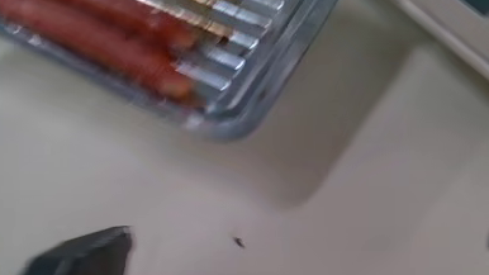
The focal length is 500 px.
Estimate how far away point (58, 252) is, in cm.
7.8
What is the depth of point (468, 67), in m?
0.27
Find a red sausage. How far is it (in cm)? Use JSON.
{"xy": [57, 22], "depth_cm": 24.8}
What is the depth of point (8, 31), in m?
0.26
